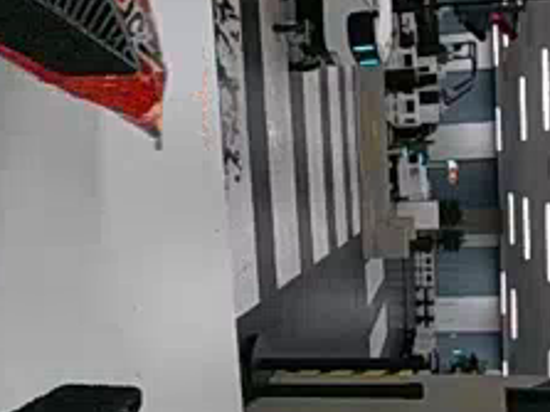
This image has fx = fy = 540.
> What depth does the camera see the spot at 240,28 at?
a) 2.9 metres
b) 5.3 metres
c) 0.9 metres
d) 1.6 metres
a) 2.9 metres
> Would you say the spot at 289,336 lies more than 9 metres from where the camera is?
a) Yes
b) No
b) No
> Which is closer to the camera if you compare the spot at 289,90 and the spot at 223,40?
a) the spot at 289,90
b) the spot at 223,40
b) the spot at 223,40
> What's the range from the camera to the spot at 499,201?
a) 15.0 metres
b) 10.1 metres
b) 10.1 metres
